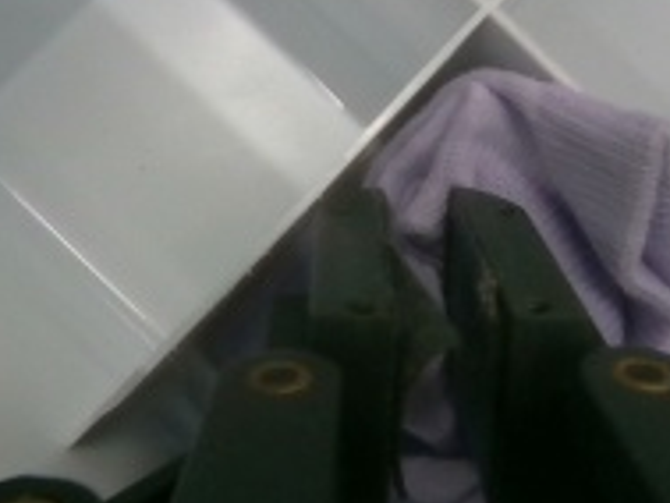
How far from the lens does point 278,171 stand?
0.150 meters

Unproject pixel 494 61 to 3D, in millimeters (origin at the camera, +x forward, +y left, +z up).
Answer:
(95, -20, 24)

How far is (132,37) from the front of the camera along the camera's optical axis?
14.9 cm

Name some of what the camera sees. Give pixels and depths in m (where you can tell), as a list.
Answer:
- tray [33,97]: 0.147 m
- lilac ribbed sock [586,203]

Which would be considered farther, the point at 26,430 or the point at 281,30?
the point at 281,30

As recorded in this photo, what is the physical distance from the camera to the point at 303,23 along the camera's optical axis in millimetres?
150

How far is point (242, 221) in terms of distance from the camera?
0.150 m

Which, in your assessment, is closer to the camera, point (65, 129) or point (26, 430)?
point (26, 430)

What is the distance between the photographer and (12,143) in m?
0.147

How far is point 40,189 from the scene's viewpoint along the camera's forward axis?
0.147 metres

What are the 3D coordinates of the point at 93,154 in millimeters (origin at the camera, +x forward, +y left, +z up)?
(148, 47, 19)

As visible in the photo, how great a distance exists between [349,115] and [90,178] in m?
0.052

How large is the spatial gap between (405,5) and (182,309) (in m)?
0.071

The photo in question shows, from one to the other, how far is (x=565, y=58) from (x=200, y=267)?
0.277ft

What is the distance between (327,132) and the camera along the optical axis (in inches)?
5.93

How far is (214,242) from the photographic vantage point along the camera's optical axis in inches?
5.88

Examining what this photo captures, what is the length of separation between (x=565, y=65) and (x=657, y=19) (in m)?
0.022
